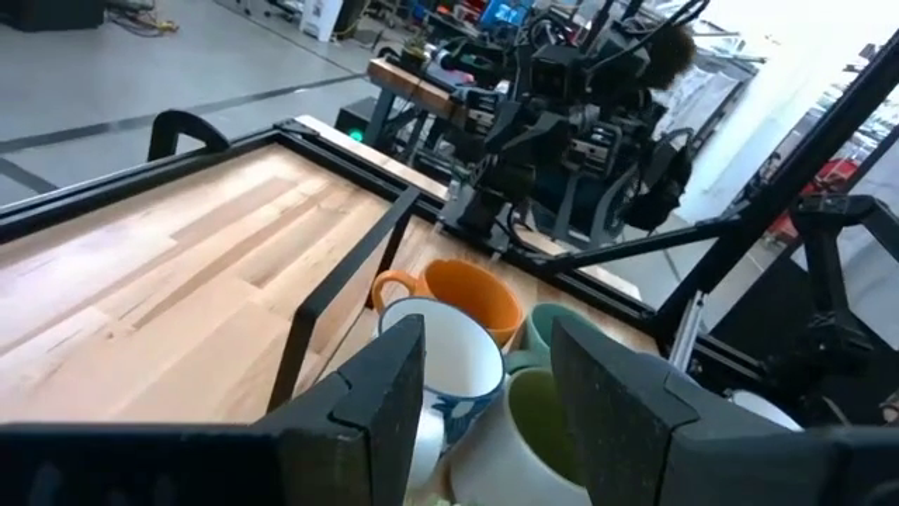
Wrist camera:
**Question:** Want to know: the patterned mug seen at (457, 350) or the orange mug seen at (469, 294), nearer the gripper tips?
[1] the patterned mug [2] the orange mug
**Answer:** [1] the patterned mug

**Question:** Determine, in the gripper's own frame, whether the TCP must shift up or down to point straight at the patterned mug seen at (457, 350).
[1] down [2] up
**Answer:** [1] down

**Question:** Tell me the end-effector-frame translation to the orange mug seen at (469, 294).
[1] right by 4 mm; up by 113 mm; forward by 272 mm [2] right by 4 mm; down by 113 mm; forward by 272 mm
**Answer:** [2] right by 4 mm; down by 113 mm; forward by 272 mm

